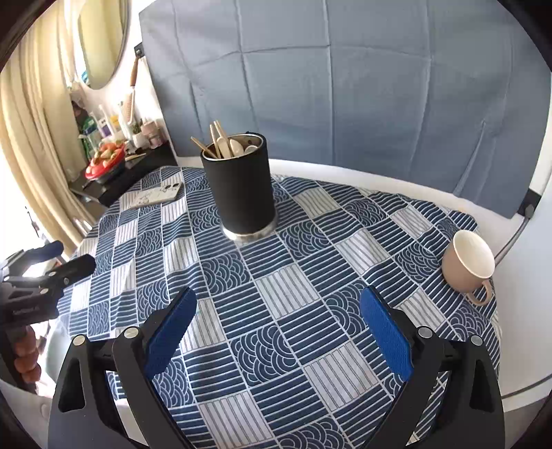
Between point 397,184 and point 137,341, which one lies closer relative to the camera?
point 137,341

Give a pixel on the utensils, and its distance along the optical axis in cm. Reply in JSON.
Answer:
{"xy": [226, 141], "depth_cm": 33.8}

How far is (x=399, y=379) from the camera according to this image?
0.616 feet

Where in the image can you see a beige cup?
(469, 262)

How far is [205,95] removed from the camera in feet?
1.624

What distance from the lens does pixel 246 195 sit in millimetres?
327

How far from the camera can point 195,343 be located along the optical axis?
10.12 inches

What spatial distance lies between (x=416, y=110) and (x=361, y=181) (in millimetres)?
229

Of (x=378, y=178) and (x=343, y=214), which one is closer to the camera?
(x=343, y=214)

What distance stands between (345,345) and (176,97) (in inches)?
29.95

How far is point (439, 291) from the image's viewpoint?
0.256m

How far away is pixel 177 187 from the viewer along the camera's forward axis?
0.535m

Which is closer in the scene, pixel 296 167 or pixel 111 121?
pixel 296 167

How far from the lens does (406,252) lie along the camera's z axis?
1.066 feet

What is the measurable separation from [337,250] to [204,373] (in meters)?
0.285

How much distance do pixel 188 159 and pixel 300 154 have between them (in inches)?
16.84

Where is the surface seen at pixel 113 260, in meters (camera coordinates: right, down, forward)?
(-0.373, 0.071, 0.383)

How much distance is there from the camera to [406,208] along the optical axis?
398mm

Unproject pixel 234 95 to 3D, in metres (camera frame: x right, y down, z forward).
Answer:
(-0.104, -0.349, 0.466)
